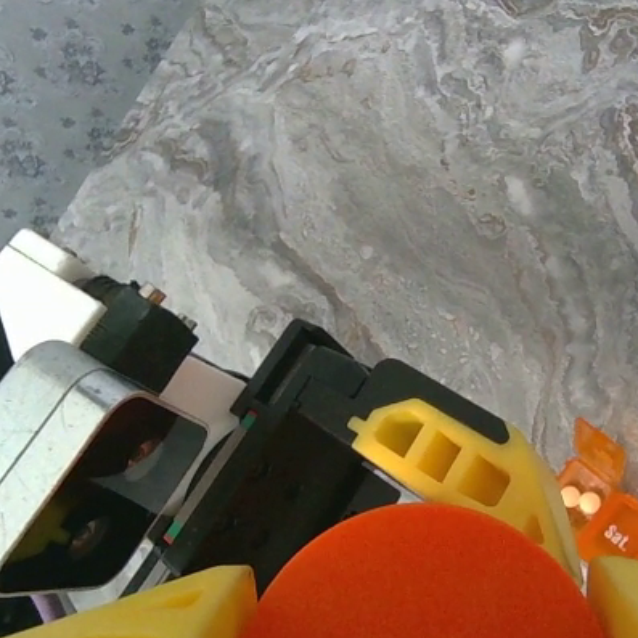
fingertips to the orange cap at (428, 627) (centimeters): 1.4
